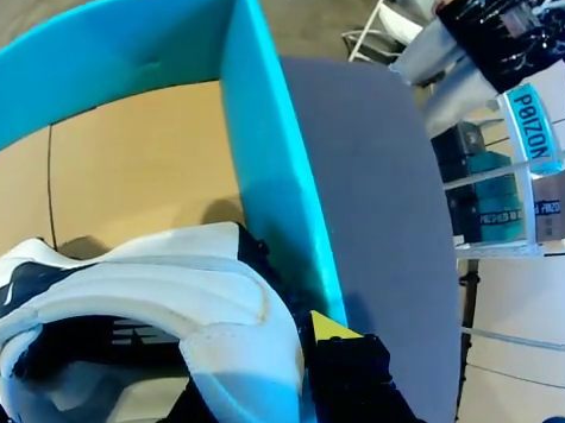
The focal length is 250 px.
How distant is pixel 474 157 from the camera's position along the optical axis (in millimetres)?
974

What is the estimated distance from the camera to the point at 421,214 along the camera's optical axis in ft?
1.06

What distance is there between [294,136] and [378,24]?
2.22 m

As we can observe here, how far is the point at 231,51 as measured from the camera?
0.18 metres

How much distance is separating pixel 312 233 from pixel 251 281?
1.56 inches

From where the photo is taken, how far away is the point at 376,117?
32.1cm

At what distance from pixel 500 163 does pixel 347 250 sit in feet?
3.98

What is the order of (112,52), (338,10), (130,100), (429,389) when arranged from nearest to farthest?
(112,52) < (130,100) < (429,389) < (338,10)

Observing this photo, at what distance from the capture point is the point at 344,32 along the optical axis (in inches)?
54.62

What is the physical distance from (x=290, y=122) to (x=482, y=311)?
1.94 metres

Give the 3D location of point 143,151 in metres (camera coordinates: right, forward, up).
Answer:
(-0.138, 0.217, 0.061)

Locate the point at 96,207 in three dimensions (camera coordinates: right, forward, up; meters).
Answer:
(-0.182, 0.197, 0.006)

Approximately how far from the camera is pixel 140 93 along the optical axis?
0.22 meters

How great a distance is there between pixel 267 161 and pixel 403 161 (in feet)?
0.84

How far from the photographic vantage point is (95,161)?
0.654ft

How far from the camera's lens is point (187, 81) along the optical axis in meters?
0.23

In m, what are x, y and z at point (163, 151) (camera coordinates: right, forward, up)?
(-0.118, 0.224, 0.060)

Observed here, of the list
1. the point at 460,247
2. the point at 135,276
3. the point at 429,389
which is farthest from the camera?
the point at 460,247

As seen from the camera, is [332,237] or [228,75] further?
[332,237]

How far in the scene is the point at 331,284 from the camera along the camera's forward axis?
11.5 cm

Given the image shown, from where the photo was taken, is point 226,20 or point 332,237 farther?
point 332,237

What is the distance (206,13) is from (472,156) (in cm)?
133.3

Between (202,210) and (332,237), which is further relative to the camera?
(332,237)
